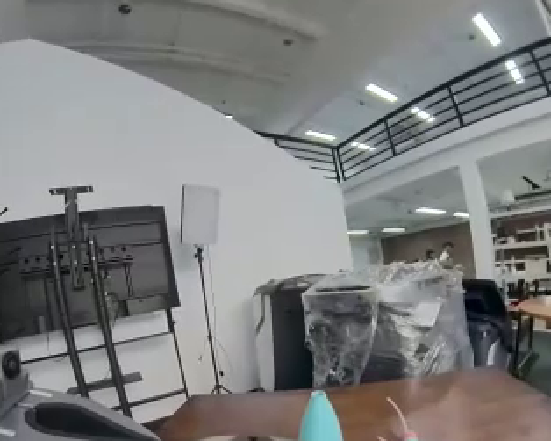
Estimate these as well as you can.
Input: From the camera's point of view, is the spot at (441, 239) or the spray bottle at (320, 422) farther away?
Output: the spot at (441, 239)
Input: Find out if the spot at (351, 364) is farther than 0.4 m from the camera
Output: yes
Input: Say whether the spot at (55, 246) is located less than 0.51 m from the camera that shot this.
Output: no
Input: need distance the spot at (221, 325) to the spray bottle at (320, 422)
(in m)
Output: approx. 1.58 m
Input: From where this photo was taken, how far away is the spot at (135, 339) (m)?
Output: approx. 1.39 m
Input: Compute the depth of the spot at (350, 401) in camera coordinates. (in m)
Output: approx. 0.56 m
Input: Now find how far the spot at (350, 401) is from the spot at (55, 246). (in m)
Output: approx. 1.56 m
